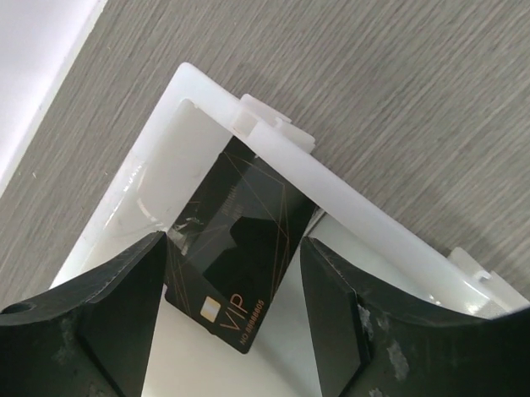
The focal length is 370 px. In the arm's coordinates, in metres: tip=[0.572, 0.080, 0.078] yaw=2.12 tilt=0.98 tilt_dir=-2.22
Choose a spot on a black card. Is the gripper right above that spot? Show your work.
Black card: at (248, 211)
Where the gripper would land: (258, 239)
Offset right in the picture ≈ -0.005 m
Offset up in the picture ≈ 0.013 m
Picture right, in the arm's axes = (cos(yaw), sin(yaw)) = (cos(2.12), sin(2.12)) = (-0.522, 0.853)
Picture up, in the arm's axes = (-sin(yaw), cos(yaw)) = (-0.853, -0.522)
Move = offset right × picture right + offset up × picture up = -0.005 × (-0.522, 0.853) + 0.013 × (-0.853, -0.522) = (-0.008, -0.011) m
Goal = tip + move = (0.572, 0.080) + (-0.008, -0.011) = (0.564, 0.069) m
Length of the move = √((-0.008)² + (-0.011)²) = 0.014 m
Lined up (within 0.02 m)? 0.014 < 0.02, so yes
